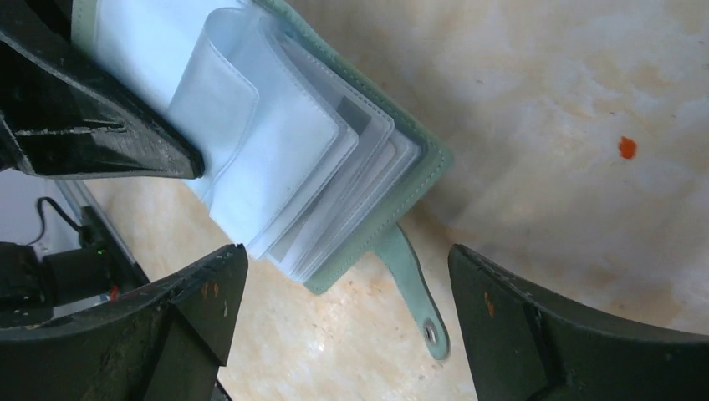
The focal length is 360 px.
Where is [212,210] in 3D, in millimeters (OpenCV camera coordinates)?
(-69, 4, 176)

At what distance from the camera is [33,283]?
38.7 cm

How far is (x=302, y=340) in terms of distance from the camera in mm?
243

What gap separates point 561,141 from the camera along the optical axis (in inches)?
5.05

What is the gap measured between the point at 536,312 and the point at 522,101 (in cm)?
8.4

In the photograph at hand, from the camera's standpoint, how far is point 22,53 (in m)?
0.140

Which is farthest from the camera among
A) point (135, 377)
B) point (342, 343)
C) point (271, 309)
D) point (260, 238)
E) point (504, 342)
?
point (271, 309)

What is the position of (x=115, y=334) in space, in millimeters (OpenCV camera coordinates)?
(-45, 25, 68)

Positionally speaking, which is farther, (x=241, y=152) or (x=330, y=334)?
(x=330, y=334)

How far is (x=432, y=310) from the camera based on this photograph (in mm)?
174

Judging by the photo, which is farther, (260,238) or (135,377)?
(260,238)

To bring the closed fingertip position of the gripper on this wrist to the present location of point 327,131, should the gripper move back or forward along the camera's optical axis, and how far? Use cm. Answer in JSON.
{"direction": "back", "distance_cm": 2.4}

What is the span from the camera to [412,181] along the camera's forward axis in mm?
141

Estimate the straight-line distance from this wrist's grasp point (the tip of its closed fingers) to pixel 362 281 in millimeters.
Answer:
56

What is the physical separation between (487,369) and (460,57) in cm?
11.6

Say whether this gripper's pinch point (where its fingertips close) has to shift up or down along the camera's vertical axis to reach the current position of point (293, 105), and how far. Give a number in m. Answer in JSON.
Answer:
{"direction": "up", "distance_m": 0.055}

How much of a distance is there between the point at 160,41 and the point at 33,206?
717mm

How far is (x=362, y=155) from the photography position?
130 millimetres

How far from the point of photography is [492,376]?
0.104m

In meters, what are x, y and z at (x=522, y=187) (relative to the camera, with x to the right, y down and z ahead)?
(0.065, -0.006, 0.139)

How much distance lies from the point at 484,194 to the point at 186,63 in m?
0.130

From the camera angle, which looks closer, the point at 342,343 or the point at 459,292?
the point at 459,292

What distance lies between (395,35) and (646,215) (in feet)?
0.395

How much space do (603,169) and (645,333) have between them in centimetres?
7.5

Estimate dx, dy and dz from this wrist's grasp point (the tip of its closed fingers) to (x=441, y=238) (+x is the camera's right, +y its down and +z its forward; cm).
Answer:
(4.3, -0.4, 1.6)

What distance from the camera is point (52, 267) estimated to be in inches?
16.13

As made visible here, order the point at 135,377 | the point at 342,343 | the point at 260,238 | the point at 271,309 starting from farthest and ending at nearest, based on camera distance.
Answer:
1. the point at 271,309
2. the point at 342,343
3. the point at 260,238
4. the point at 135,377
